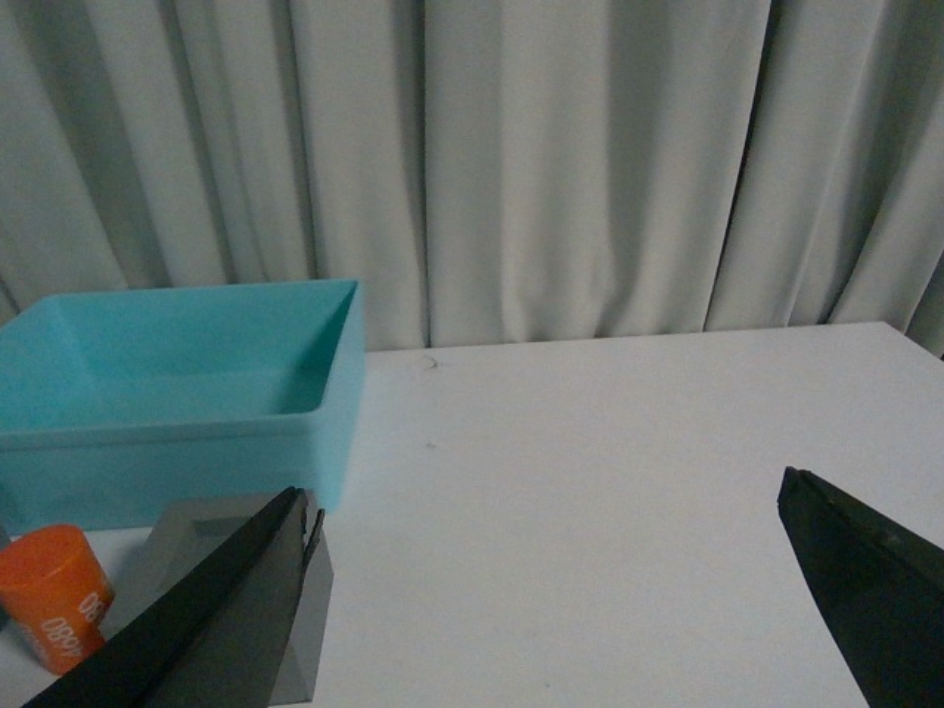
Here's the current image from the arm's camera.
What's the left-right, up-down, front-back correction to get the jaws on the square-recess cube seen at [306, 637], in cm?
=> left 10.4, down 23.7 and forward 13.5
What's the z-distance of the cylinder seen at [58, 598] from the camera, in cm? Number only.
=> 32.2
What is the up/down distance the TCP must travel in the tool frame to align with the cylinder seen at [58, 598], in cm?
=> down 20.6
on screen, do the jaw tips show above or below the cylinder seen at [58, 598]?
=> above
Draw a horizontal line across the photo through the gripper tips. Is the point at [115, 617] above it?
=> no
